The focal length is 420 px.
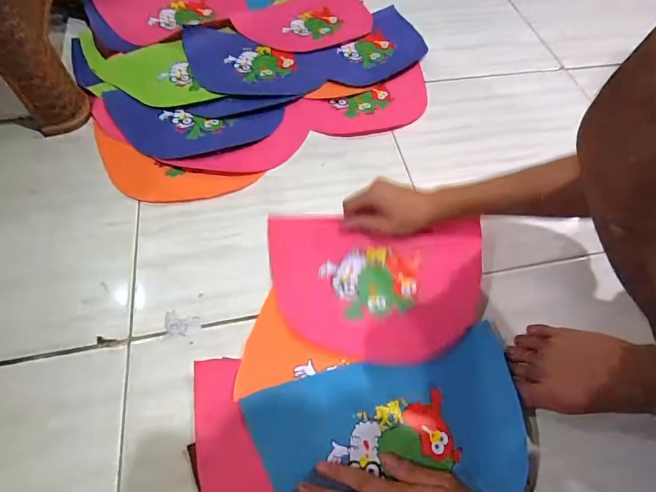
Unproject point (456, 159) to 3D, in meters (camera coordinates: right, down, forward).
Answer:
(0.209, -0.141, 0.661)

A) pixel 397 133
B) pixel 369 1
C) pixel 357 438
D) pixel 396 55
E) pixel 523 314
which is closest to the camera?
pixel 357 438

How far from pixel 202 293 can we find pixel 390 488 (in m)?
0.302

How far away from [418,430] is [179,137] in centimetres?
55.0

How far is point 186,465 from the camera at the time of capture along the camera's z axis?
1.450 ft

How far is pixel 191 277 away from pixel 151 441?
0.606 ft

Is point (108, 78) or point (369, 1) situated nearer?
point (108, 78)

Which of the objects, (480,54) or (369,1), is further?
(369,1)

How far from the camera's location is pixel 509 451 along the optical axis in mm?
450

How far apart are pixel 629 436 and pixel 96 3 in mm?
1096

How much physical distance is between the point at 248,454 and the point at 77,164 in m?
0.485

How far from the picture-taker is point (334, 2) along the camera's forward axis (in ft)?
2.849

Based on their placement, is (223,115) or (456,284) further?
(223,115)

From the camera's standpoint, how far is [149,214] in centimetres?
60.0

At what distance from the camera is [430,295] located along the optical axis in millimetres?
546

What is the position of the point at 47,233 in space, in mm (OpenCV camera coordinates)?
(-372, -19, 577)

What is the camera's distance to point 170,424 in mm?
462

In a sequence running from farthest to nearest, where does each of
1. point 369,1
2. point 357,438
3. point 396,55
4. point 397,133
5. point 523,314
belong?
point 369,1 → point 396,55 → point 397,133 → point 523,314 → point 357,438

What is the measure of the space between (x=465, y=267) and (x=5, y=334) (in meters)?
0.557

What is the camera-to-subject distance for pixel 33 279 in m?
0.547

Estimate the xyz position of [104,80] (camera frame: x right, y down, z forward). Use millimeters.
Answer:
(-387, -291, 729)

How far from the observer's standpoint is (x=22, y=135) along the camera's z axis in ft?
2.167

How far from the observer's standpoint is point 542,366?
48.3 cm
